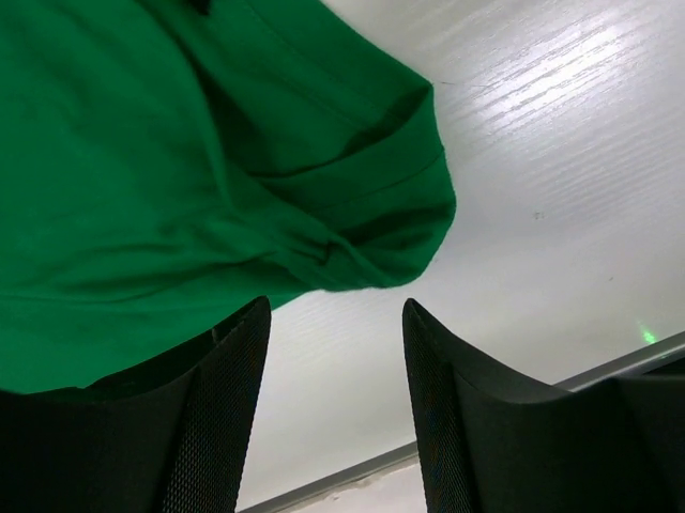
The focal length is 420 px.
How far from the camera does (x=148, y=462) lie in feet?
0.20

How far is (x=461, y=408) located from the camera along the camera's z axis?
6.5 cm

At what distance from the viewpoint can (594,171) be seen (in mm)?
171

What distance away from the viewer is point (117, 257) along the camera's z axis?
169 millimetres

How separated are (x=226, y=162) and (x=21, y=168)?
73 millimetres

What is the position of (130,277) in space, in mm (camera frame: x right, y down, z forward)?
(-93, 10, 175)

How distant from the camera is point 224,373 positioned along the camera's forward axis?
0.309ft

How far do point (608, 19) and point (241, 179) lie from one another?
13.9 cm

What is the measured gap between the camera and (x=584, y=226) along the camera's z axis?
0.611ft

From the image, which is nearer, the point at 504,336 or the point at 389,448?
the point at 504,336

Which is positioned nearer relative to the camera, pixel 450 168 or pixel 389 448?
pixel 450 168

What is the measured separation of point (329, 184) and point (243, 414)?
3.50 inches

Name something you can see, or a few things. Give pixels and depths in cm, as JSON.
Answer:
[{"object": "green shirt", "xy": [128, 160], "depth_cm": 15.0}]

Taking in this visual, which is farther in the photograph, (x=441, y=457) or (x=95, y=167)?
(x=95, y=167)

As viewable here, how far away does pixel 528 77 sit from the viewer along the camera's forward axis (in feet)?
0.49

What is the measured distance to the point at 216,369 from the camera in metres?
0.09

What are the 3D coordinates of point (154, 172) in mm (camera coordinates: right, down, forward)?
(-72, -30, 153)

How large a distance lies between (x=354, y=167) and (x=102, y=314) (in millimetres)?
132
